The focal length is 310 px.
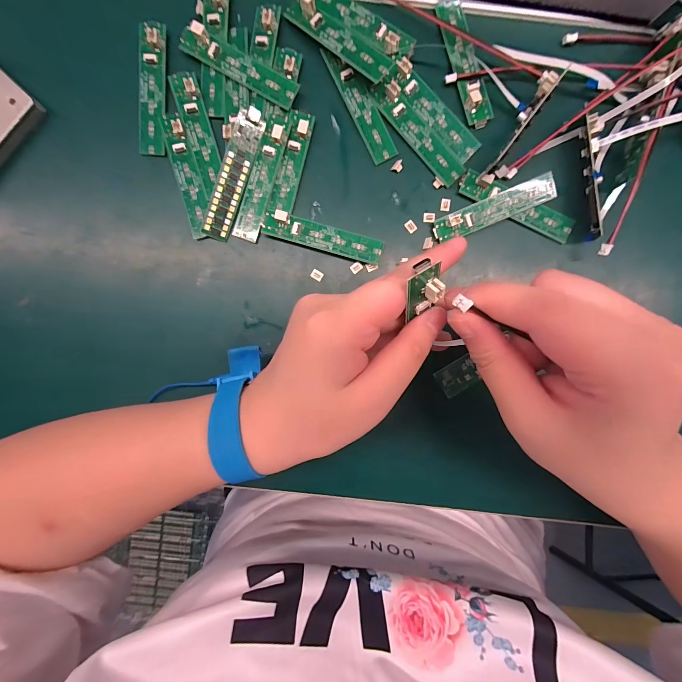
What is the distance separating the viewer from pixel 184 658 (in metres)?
0.141

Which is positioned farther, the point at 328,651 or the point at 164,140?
the point at 164,140

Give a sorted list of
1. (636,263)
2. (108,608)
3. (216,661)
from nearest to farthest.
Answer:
1. (216,661)
2. (108,608)
3. (636,263)

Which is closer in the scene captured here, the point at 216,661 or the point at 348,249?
the point at 216,661

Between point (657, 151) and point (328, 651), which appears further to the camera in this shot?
point (657, 151)

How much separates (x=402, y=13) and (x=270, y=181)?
14.2cm

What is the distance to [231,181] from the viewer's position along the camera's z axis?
20.9cm

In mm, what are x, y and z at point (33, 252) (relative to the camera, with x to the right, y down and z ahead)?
(-215, -62, 218)

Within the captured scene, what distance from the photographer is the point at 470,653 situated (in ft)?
0.512

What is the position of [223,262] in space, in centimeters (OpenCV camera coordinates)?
(-8.4, -5.6, 22.2)

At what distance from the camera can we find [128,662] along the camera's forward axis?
0.445 ft

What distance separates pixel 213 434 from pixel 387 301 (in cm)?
11.1

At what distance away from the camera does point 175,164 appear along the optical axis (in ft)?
0.701

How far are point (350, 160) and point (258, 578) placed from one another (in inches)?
10.38

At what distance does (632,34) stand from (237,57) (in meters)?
0.268

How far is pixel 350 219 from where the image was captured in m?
0.222

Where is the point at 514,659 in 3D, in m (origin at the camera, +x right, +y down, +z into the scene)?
(0.085, 0.157, 0.153)

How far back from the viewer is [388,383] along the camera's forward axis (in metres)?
0.140

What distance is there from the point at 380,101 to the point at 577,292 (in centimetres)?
18.3

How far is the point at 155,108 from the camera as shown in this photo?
0.692ft

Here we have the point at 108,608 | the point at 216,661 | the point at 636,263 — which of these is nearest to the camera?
the point at 216,661

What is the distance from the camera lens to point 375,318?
0.437 ft

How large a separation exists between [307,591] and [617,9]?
0.405m
